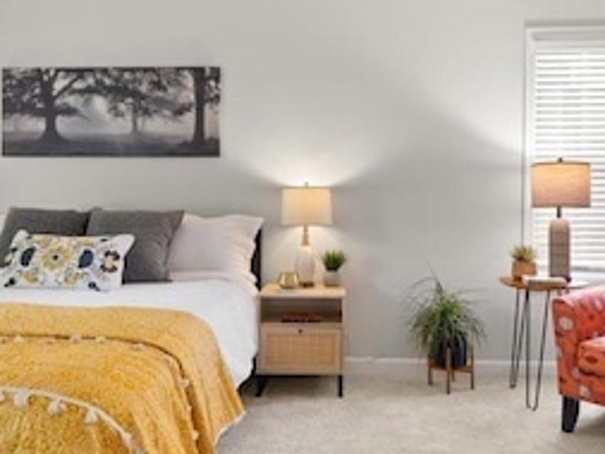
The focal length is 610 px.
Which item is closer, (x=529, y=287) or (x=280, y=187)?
(x=529, y=287)

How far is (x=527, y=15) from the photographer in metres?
3.90

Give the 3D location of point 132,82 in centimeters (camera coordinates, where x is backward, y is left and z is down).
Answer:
(-411, 112, -97)

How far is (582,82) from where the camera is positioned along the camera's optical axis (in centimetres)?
391

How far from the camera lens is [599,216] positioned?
3.92 meters

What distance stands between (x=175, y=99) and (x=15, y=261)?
1.49m

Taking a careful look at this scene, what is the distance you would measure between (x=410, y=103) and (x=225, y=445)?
7.87 ft

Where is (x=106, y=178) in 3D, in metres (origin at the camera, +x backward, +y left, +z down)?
(-4.17, 1.31, -0.34)

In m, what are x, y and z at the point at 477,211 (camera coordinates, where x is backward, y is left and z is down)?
(-3.97, -1.17, -0.11)

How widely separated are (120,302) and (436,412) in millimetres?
1767

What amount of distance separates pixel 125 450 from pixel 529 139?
325 centimetres

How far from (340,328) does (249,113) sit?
61.7 inches

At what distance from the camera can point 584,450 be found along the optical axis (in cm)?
273

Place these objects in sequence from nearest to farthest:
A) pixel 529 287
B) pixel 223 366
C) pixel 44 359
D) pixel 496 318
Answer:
1. pixel 44 359
2. pixel 223 366
3. pixel 529 287
4. pixel 496 318

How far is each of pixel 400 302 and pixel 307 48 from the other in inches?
70.9

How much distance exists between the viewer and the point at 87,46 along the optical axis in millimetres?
4159

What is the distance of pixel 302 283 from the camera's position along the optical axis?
378 cm

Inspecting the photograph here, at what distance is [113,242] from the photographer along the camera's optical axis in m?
3.31

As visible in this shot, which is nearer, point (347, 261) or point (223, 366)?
point (223, 366)

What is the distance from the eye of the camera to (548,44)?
3.90 meters

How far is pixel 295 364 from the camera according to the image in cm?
356

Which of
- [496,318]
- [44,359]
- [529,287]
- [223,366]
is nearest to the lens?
[44,359]

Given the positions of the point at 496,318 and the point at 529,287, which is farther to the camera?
the point at 496,318
